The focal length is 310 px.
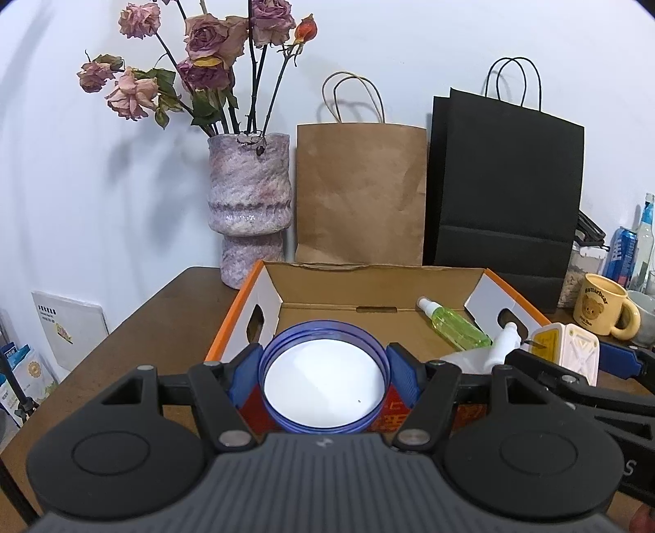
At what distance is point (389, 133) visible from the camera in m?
0.42

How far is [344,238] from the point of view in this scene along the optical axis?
0.47m

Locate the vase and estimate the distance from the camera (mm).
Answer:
(250,209), 412 mm

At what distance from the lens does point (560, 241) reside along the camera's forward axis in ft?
1.26

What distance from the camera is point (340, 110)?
46.0 centimetres

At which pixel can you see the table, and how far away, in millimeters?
(135, 345), 318 millimeters

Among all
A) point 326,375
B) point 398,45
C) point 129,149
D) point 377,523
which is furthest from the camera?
point 129,149

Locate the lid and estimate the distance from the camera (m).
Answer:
(326, 386), 0.134 m

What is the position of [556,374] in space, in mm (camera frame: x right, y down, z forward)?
(106, 46, 105)

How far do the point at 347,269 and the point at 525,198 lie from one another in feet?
0.95

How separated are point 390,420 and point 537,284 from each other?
1.218 feet

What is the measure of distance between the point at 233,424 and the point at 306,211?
0.44 meters

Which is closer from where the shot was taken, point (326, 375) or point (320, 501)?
point (320, 501)

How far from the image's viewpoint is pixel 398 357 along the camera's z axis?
128 millimetres

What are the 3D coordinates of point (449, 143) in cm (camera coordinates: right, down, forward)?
(17.0, -17.8, 36.8)

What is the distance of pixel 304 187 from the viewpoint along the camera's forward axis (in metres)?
0.47

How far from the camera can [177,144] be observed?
0.50 meters

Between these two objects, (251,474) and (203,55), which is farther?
(203,55)

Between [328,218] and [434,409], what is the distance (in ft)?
1.37

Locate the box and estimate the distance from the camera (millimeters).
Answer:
(369, 287), 418 millimeters

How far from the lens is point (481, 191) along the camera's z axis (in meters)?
0.38
